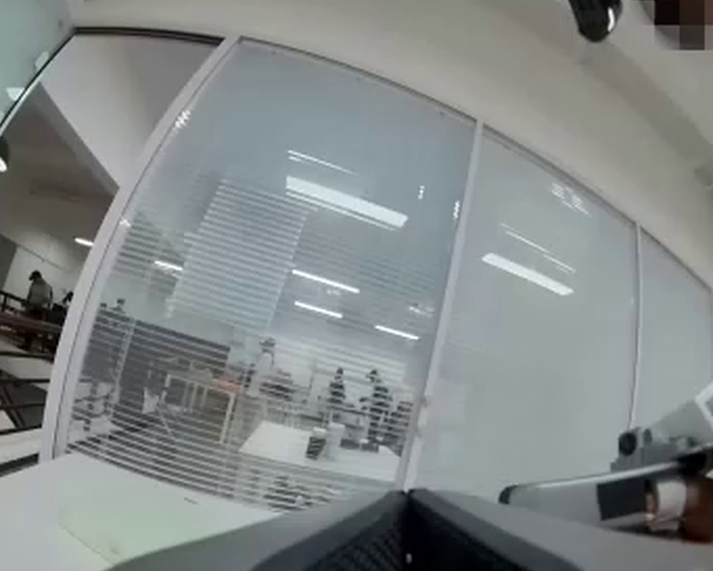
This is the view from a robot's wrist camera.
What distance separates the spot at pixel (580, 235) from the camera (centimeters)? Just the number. 118.9
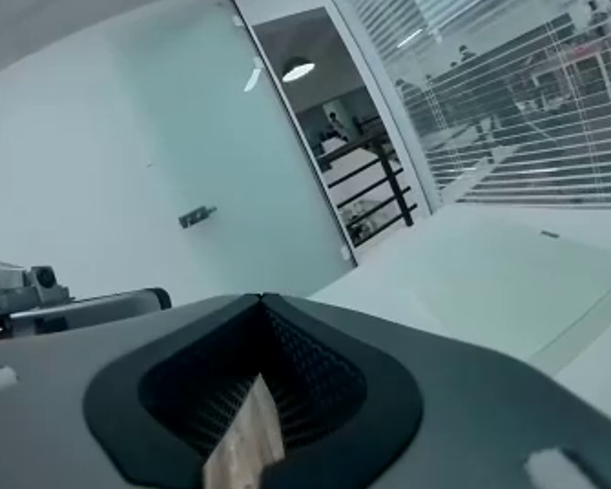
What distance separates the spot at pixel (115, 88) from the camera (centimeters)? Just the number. 121.3
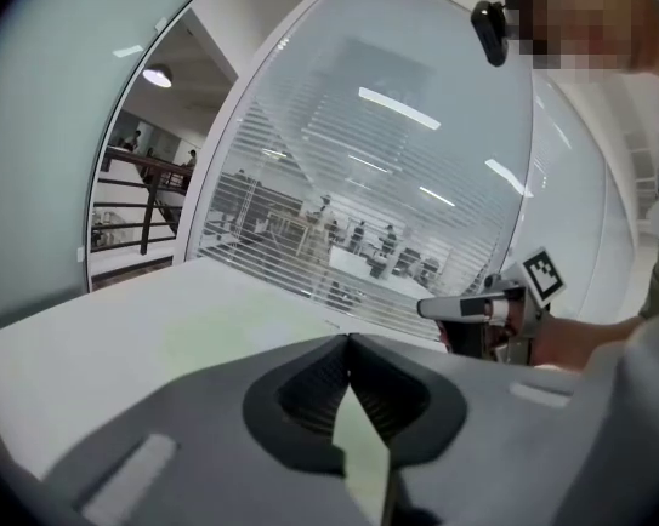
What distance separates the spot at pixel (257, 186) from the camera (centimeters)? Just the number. 50.2
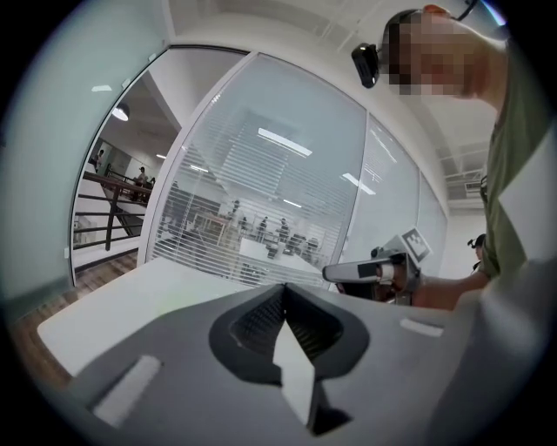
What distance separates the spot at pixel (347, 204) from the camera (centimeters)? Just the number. 76.0
